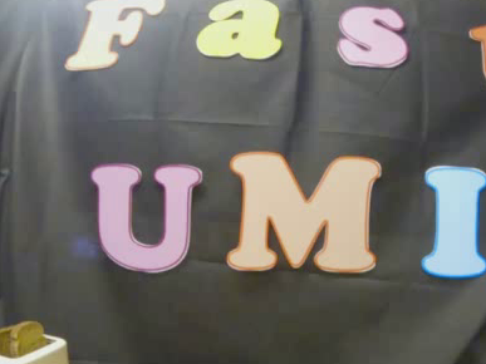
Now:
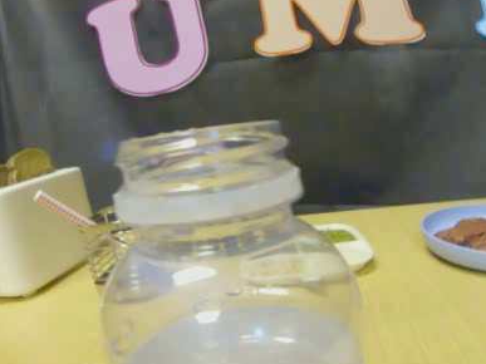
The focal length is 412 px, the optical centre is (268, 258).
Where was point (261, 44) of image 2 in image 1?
[233, 257]
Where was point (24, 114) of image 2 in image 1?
[20, 250]
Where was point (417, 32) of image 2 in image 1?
[368, 262]
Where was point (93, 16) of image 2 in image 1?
[98, 175]
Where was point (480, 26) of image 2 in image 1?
[425, 261]
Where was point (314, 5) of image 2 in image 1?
[286, 226]
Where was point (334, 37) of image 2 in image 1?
[296, 260]
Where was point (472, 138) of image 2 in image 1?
[389, 358]
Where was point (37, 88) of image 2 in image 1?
[36, 224]
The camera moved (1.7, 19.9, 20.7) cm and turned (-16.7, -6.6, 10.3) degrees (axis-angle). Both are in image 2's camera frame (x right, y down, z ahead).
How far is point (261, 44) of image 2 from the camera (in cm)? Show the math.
Match in image 1: (233, 257)
Lens distortion: too large to triangulate
Depth ≈ 71.3 cm
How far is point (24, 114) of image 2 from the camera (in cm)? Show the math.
Match in image 1: (20, 250)
Lens distortion: too large to triangulate
Depth ≈ 90.8 cm
